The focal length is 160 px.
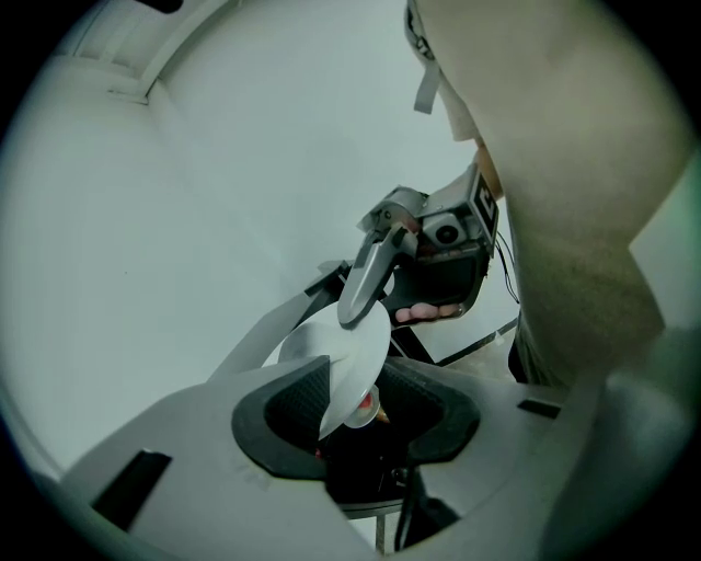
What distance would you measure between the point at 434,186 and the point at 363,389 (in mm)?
701

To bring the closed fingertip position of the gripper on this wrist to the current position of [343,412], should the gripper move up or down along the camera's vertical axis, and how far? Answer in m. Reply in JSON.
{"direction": "down", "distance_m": 0.024}

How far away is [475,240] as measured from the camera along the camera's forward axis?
11.3 cm

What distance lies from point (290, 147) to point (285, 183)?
0.147 meters

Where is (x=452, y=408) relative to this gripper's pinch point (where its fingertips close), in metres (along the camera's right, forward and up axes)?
(0.027, -0.067, 0.008)

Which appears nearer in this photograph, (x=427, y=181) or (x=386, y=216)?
(x=386, y=216)

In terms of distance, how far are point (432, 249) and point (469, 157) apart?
703mm

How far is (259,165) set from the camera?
0.545 metres

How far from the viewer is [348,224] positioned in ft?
2.060

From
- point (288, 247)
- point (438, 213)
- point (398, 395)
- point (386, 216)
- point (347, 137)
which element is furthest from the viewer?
point (288, 247)

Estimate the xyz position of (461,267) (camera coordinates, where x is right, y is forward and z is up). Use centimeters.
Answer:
(8.8, 11.9, 0.8)

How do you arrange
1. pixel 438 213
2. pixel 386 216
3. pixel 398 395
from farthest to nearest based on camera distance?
pixel 386 216 → pixel 438 213 → pixel 398 395

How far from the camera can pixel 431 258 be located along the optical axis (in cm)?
14.0

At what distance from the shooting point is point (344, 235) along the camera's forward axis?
0.645m

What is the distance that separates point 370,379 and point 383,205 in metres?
0.149

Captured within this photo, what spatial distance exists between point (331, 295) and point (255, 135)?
736 mm

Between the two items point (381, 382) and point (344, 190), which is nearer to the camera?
point (381, 382)

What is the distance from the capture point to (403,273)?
16.2 centimetres

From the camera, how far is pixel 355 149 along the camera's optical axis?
1.730 ft

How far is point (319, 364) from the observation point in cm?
8.3

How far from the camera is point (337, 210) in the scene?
0.612 meters

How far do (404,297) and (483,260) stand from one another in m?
0.077

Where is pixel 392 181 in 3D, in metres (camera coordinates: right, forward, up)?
(0.150, 0.560, 0.362)

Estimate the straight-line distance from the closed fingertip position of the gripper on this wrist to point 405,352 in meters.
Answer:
0.355

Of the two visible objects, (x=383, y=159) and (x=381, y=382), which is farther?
(x=383, y=159)

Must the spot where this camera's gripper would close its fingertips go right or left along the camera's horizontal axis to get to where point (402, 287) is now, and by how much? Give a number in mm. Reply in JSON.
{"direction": "right", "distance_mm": 41}

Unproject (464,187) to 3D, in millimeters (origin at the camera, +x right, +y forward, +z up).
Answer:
(85, 102, 68)
